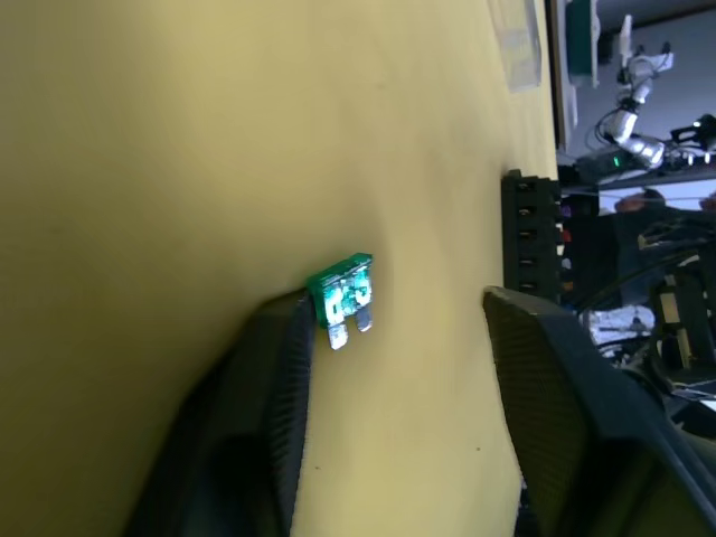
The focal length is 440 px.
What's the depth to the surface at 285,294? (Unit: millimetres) I'd say 89 mm.
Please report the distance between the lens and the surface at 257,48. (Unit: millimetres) Somewhere near 86 mm.
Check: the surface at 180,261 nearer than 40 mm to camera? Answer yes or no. No.
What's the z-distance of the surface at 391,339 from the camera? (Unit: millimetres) 126 mm from the camera.
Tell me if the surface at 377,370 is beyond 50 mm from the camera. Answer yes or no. Yes.
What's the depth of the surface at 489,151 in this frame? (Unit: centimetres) 26.1 cm from the camera.
